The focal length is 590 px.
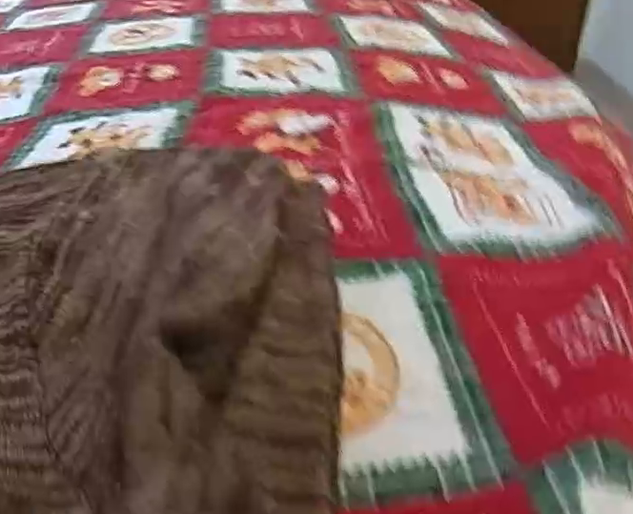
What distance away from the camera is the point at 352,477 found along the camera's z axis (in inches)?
5.45

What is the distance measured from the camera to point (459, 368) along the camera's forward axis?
169 millimetres

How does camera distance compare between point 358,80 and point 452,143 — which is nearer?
point 452,143

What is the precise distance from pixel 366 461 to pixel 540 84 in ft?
1.19

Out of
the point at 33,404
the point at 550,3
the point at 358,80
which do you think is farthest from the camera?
the point at 550,3

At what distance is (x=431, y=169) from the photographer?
27.2 centimetres

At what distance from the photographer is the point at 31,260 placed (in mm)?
163

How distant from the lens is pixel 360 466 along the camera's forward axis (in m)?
0.14

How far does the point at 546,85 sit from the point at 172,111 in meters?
0.28

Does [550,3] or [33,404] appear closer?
[33,404]

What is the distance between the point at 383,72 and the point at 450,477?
0.29 meters

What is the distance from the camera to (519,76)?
41.7 cm

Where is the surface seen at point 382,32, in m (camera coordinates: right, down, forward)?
(0.058, -0.182, 0.448)

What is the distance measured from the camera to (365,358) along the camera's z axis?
17.2 centimetres

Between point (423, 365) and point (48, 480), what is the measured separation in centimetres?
10.9

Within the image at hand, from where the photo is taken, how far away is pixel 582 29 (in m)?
2.25

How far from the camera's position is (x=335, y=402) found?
14.4cm

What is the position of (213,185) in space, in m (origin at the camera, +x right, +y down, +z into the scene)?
(-0.033, -0.024, 0.188)

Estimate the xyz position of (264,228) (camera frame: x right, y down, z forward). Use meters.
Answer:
(-0.014, -0.008, 0.167)

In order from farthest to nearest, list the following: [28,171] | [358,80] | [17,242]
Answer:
1. [358,80]
2. [28,171]
3. [17,242]

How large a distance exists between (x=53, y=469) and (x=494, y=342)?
133 mm

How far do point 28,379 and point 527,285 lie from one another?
0.544 ft

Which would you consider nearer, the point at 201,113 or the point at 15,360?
the point at 15,360
